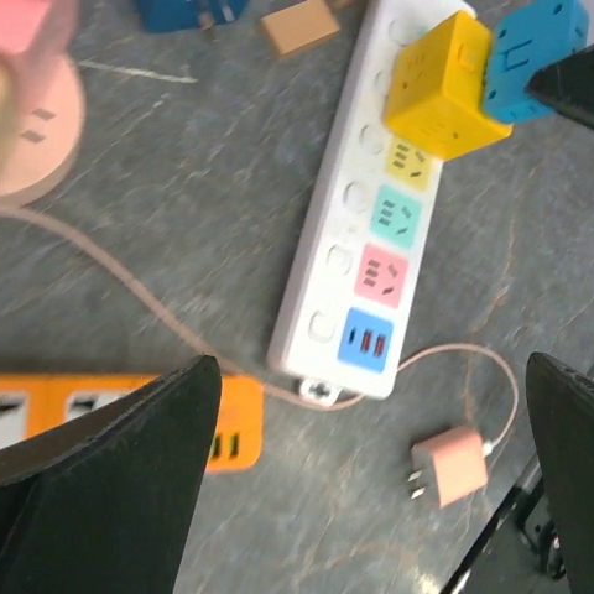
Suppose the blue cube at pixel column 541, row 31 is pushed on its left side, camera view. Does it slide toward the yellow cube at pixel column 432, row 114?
no
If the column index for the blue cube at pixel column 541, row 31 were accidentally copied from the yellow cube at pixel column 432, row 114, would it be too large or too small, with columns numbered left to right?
too small
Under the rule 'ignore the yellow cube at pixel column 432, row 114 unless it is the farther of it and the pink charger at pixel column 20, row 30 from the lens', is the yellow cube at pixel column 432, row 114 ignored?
no
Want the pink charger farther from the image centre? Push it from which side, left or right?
right
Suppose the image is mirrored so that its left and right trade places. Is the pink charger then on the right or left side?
right
